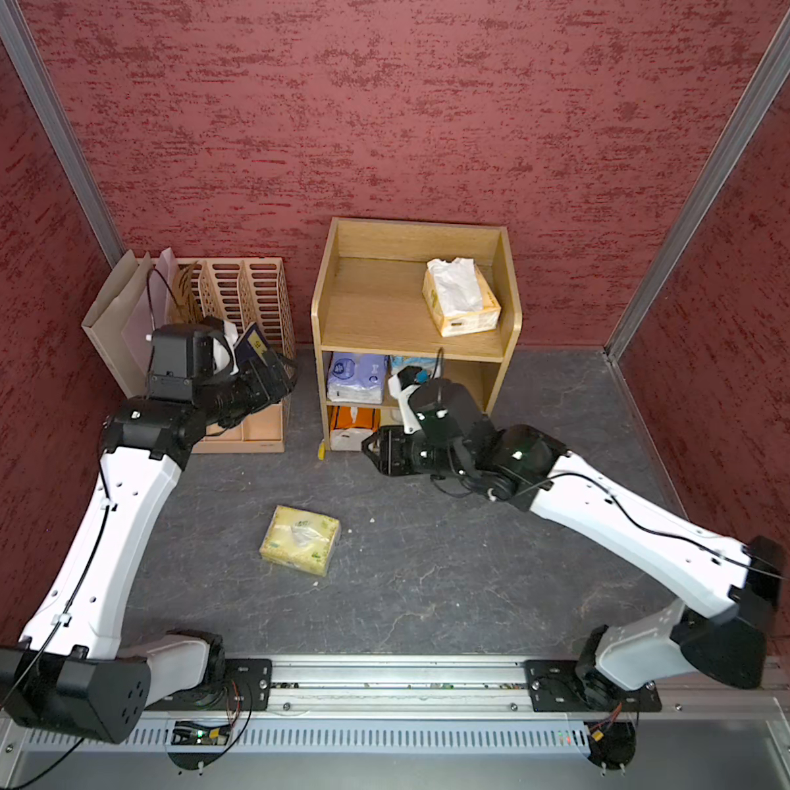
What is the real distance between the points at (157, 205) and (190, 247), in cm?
10.4
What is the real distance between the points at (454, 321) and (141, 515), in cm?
53.5
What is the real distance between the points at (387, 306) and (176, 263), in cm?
48.3
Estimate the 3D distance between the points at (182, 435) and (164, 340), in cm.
10.9
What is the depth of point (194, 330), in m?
0.546
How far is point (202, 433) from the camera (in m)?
0.537
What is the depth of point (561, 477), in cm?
46.2
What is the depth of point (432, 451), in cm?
58.9
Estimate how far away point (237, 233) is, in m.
1.014
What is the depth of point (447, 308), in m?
0.758
